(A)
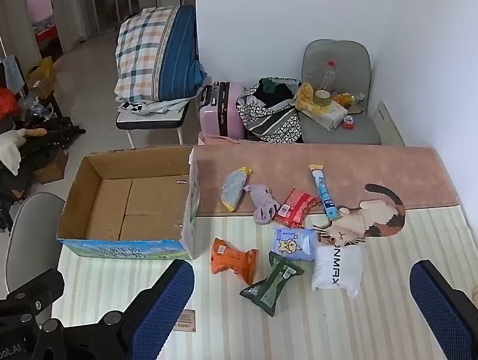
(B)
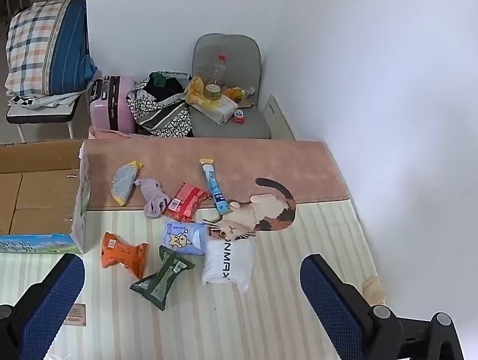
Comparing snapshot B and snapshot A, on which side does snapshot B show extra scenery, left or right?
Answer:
Right
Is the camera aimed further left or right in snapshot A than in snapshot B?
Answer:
Left
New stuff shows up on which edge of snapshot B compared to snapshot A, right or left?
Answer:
Right
